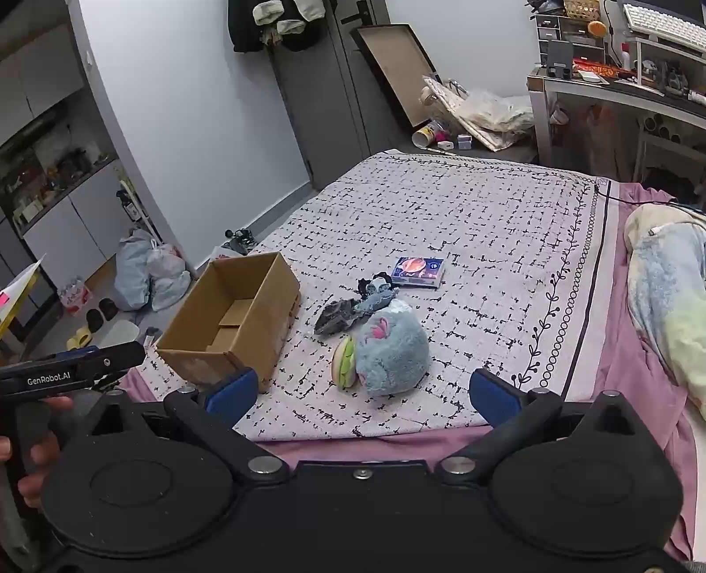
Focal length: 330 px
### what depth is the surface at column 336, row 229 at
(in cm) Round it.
Roughly 68 cm.

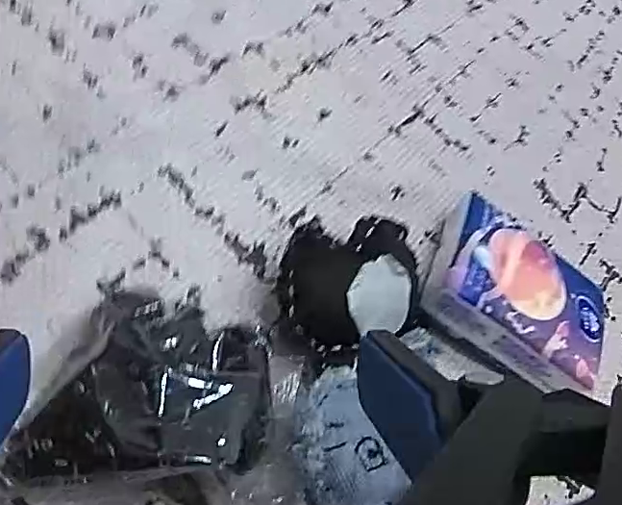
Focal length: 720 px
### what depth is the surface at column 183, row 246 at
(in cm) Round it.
Roughly 23 cm.

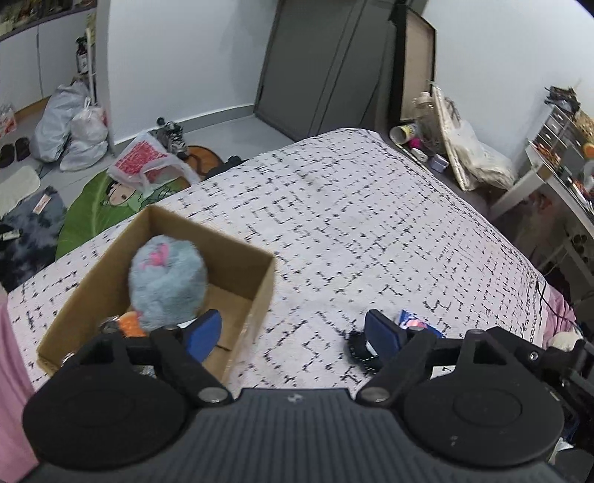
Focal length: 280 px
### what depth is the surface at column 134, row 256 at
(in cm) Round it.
Roughly 25 cm.

